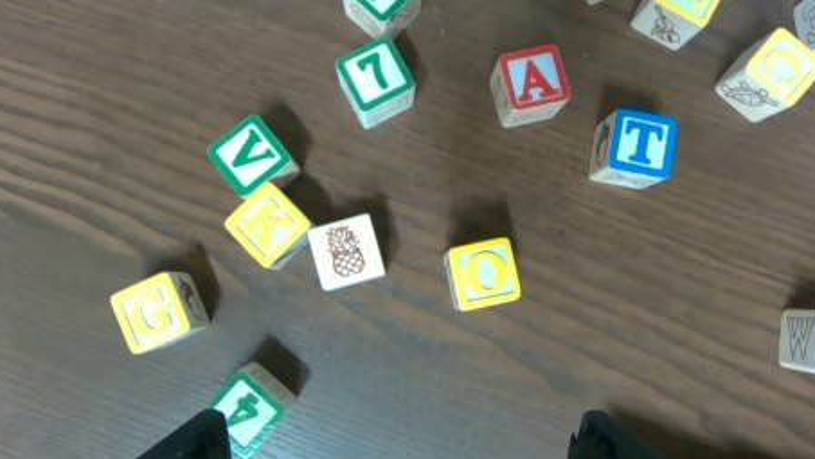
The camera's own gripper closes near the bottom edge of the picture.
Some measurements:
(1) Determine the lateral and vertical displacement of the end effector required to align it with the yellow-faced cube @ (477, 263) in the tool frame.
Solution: 38 mm to the right / 59 mm down
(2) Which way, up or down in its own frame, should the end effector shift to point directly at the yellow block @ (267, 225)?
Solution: Down
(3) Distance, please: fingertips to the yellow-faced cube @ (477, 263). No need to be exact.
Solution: 184 mm
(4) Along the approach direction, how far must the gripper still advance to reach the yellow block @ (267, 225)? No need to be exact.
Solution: 178 mm
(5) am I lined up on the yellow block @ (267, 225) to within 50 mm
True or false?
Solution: False
